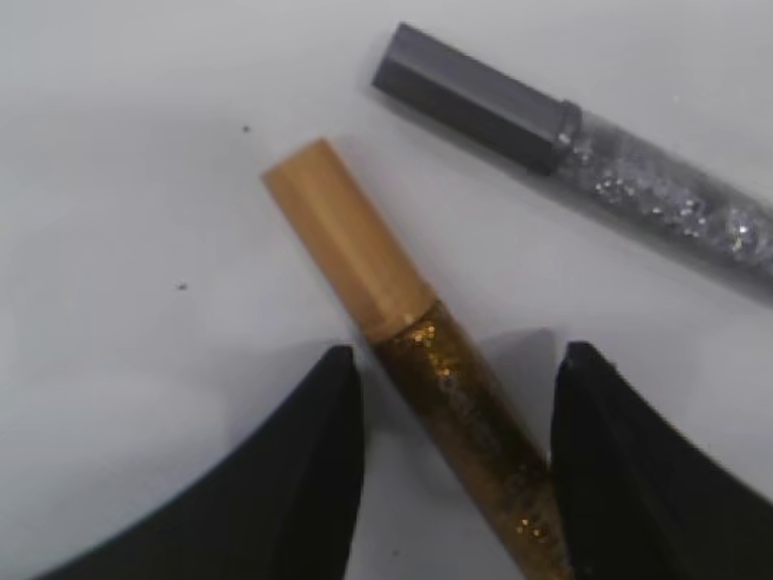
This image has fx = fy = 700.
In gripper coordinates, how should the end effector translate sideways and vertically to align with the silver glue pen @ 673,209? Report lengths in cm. 3.7 centimetres to the right, 2.6 centimetres up
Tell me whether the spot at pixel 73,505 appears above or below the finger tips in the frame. below
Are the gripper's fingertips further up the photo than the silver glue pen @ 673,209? no
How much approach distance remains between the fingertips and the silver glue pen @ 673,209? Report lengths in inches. approximately 0.3 inches
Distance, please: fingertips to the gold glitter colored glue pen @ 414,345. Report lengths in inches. approximately 0.6 inches
